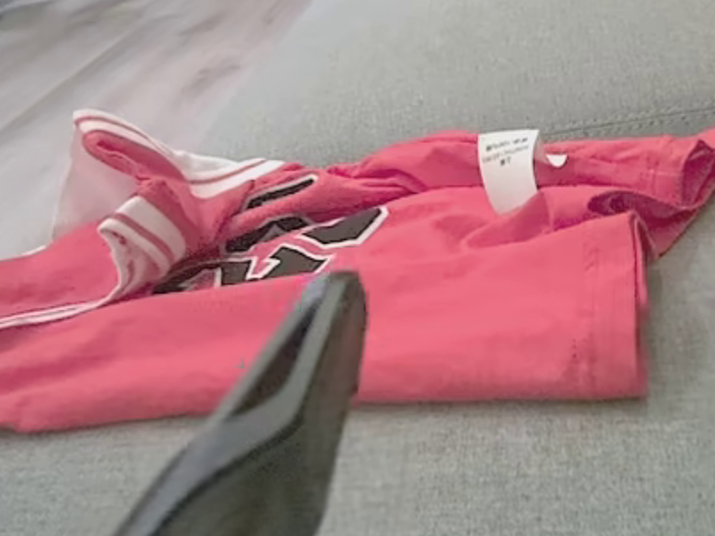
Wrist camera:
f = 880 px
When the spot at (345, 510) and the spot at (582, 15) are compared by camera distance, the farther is the spot at (582, 15).
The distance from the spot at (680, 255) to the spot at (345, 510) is 145 mm.
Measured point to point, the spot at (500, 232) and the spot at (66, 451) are 155 mm apart.
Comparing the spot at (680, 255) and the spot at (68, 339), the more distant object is the spot at (68, 339).
